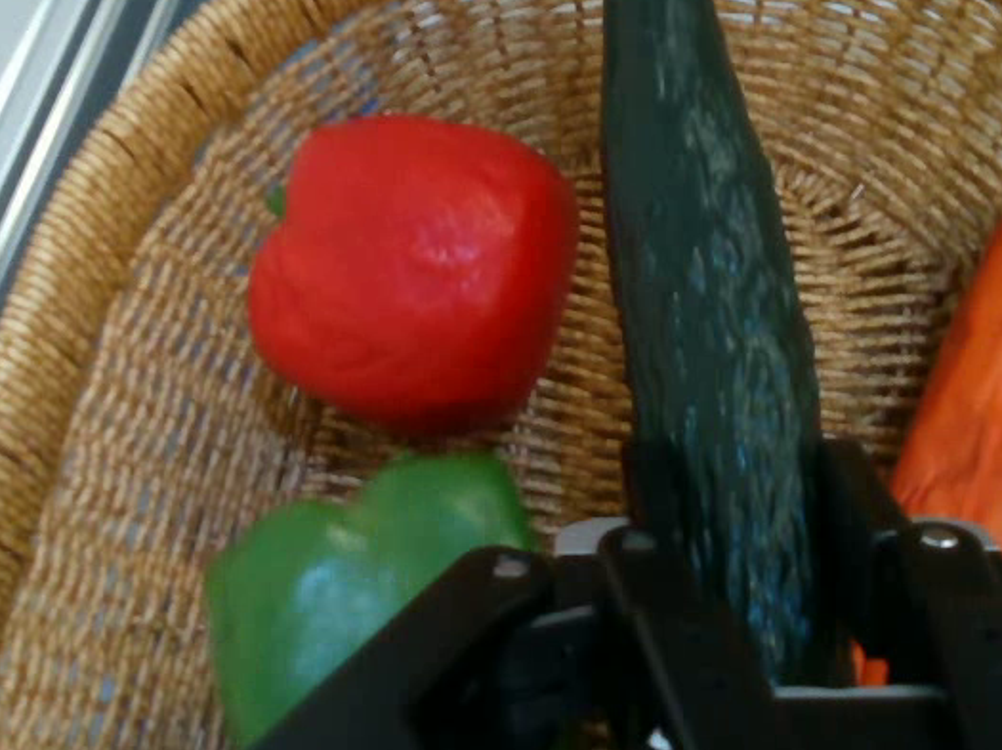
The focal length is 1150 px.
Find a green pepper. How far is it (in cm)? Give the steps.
Location: (361, 583)
Endpoints: (214, 663), (499, 461)
Apparent size = √((499 − 214)² + (663 − 461)²) = 349 px
Physical size ≈ 6.4 cm
Depth = focal length × physical size / apparent size = 1150 × 6.4 / 349 = 21.1 cm
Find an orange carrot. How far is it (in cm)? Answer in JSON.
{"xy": [989, 394], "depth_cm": 24.8}
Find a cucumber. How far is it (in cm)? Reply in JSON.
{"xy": [703, 271], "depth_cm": 17.6}
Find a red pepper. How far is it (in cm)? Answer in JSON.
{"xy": [413, 271], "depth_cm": 23.2}
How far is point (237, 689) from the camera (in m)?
0.210
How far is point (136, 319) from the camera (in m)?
0.269
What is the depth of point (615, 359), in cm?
29.2
